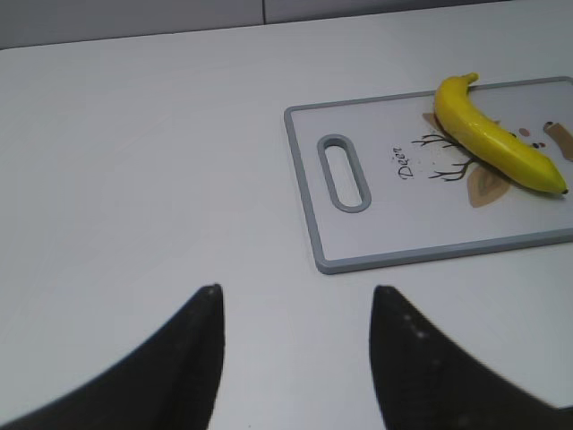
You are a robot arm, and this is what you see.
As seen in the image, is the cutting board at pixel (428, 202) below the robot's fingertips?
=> No.
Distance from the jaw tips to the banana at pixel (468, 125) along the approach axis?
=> 13.6 in.
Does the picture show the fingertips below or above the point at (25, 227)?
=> Below.
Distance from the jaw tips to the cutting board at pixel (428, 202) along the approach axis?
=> 11.8 in.
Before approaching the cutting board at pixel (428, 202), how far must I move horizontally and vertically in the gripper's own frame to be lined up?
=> Right: 5.2 in and down: 3.1 in.
